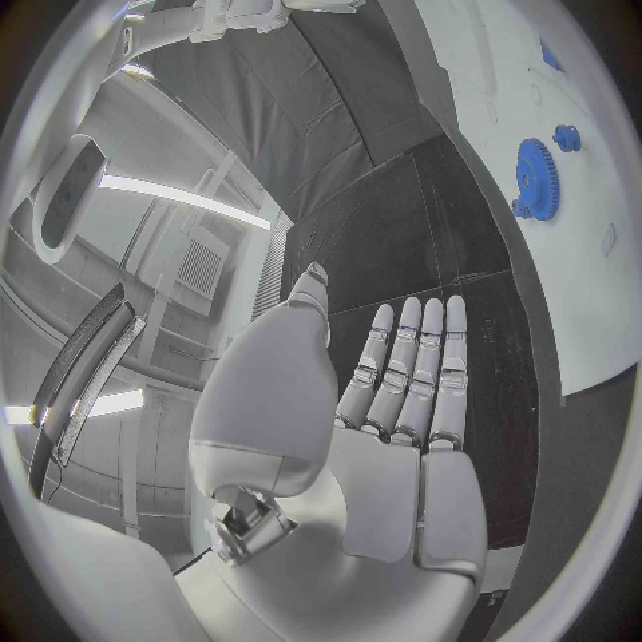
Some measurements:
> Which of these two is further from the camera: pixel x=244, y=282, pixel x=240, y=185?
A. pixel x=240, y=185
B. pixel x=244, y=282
A
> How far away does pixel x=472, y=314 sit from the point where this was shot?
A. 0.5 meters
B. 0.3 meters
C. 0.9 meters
A
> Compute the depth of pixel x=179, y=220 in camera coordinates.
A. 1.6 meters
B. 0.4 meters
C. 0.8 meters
A
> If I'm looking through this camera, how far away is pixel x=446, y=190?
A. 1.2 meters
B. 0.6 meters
B
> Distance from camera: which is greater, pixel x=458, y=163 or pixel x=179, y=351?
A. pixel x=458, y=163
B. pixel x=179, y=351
B
